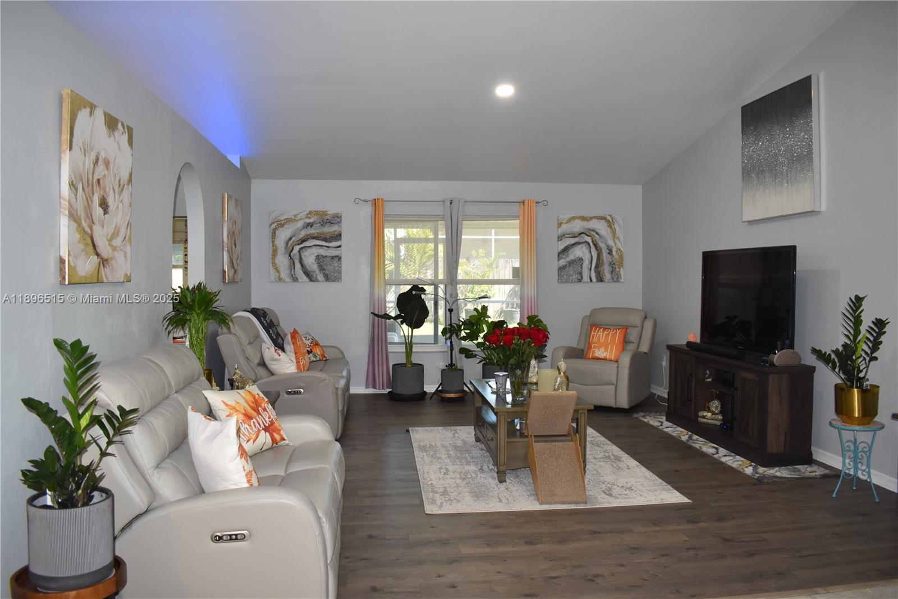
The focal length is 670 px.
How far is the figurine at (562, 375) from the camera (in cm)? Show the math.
Edges: (563, 358), (558, 391)
Real size ≈ 24.9 cm
Size in the image = √((563 − 558)² + (391 − 358)²) = 33 px
Depth = focal length × real size / size in the image = 670 × 24.9 / 33 = 505.5 cm
